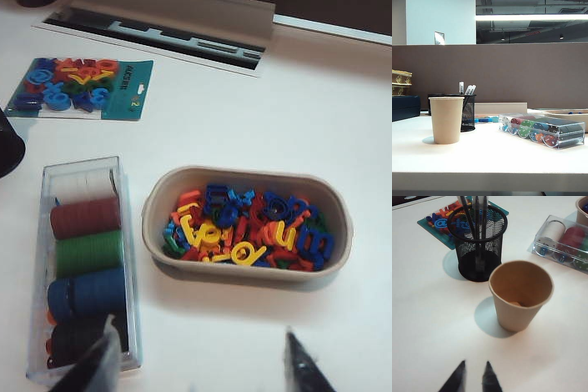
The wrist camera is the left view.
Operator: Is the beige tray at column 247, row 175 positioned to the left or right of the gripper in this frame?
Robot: right
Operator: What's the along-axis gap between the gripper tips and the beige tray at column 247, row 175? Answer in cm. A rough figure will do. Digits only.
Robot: 27
